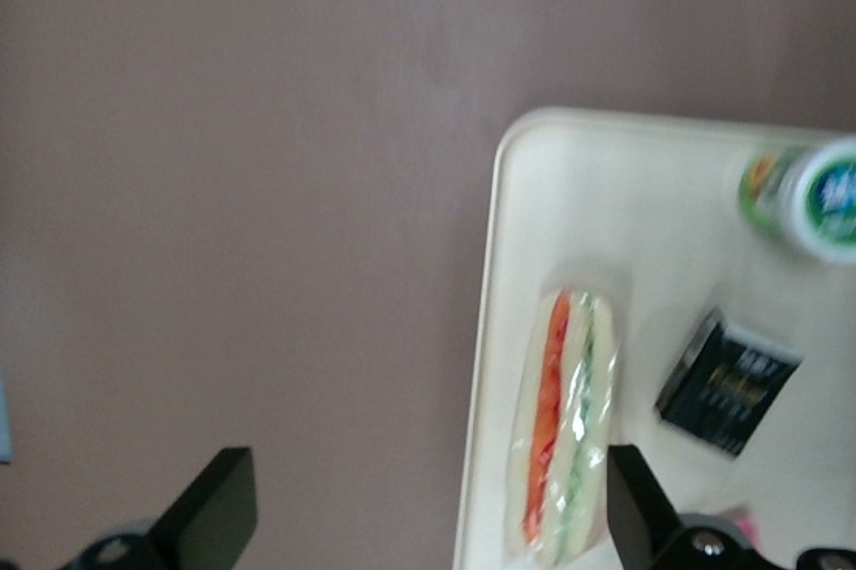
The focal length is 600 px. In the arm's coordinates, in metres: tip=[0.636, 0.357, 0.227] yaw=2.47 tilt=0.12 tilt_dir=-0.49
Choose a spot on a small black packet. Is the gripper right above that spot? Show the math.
Small black packet: pixel (732, 372)
Spot straight below the gripper: (504, 276)
Gap right in the picture ~ 0.134 m
Gap up in the picture ~ -0.051 m
Picture right, in the arm's axes = (cos(yaw), sin(yaw)) = (cos(2.47), sin(2.47)) = (-0.783, 0.622)
Picture up, in the arm's axes = (-sin(yaw), cos(yaw)) = (-0.622, -0.783)
Move = gap right * picture right + gap up * picture up = 0.134 * (-0.783, 0.622) + (-0.051) * (-0.622, -0.783) = (-0.073, 0.123) m
New position = tip + move = (0.636, 0.357) + (-0.073, 0.123) = (0.563, 0.480) m
Length of the move = sqrt((-0.073)**2 + 0.123**2) = 0.143 m
Lined up (within 0.02 m)? 0.143 >= 0.02, so no
